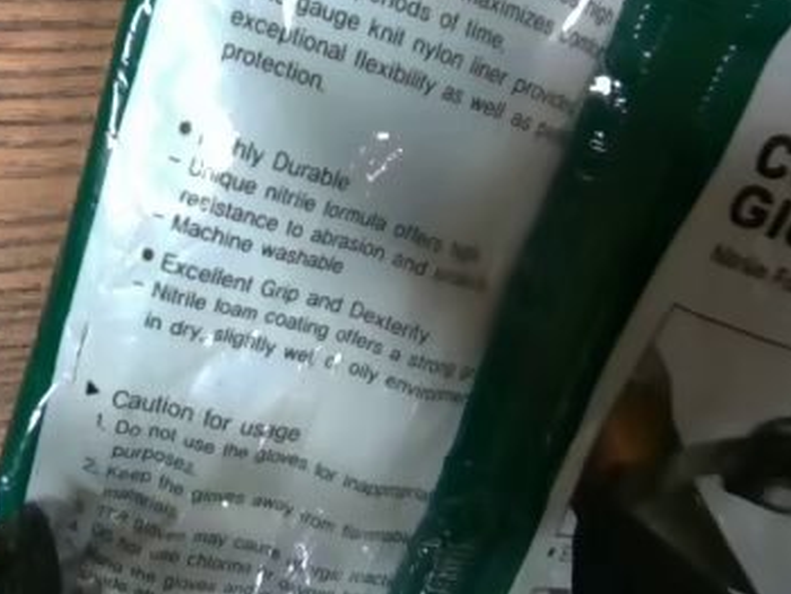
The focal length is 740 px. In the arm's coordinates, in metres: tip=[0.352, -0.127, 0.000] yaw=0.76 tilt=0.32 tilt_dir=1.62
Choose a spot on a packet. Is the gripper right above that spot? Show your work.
Packet: pixel (371, 254)
Going straight down, the gripper lands at: (324, 545)
Error right in the image ≈ 0.005 m
Error up in the image ≈ 0.039 m
Image right, in the arm's axes = (cos(yaw), sin(yaw)) = (cos(0.76), sin(0.76)) = (0.725, 0.689)
Image up, in the arm's axes = (-sin(yaw), cos(yaw)) = (-0.689, 0.725)
Move = error right × image right + error up × image up = 0.005 × (0.725, 0.689) + 0.039 × (-0.689, 0.725) = (-0.023, 0.032) m
Goal = tip + move = (0.352, -0.127) + (-0.023, 0.032) = (0.329, -0.095) m
Distance to move = √((-0.023)² + 0.032²) = 0.039 m
Lined up (within 0.02 m)? 0.039 ≥ 0.02, so no
